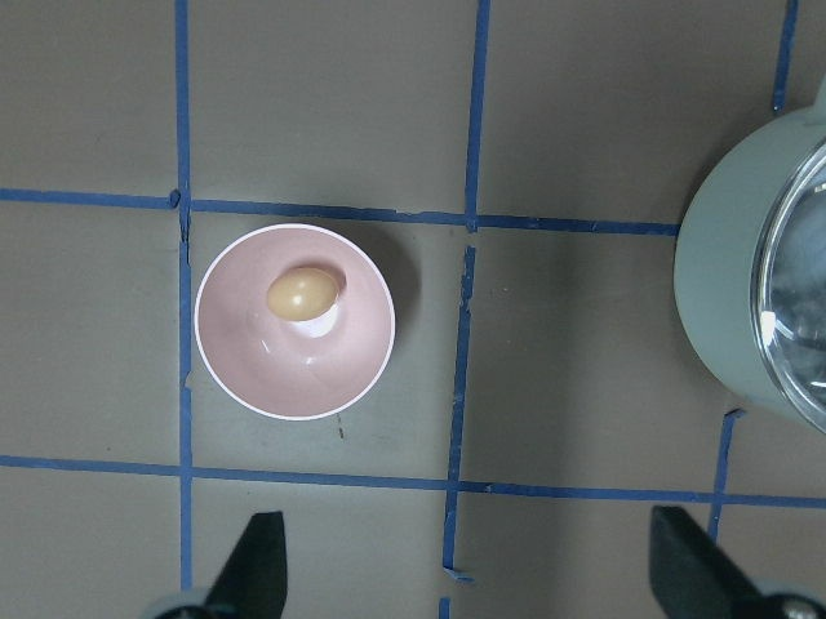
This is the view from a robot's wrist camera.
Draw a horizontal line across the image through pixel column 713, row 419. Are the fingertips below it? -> Yes.
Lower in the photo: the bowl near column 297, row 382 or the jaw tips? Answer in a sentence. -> The jaw tips are lower in the photo.
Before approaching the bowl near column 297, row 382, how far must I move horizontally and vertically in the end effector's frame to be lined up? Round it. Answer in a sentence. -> The sideways and vertical offset from the gripper's axis to the bowl near column 297, row 382 is 11 cm to the left and 4 cm down.
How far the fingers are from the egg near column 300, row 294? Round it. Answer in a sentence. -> Distance from the claw tips to the egg near column 300, row 294 is estimated at 33 cm.
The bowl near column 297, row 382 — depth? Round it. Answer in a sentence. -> Measured from the camera, the bowl near column 297, row 382 is 49 cm away.
